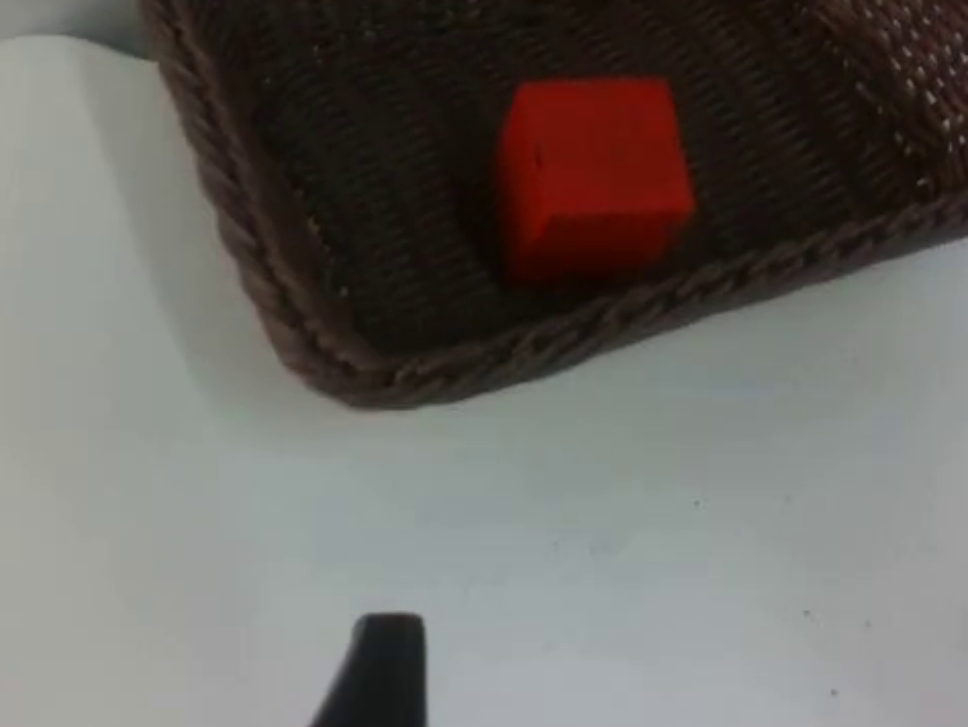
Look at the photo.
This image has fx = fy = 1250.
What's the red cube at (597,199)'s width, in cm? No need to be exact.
6 centimetres
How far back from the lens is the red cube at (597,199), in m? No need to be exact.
0.39 metres
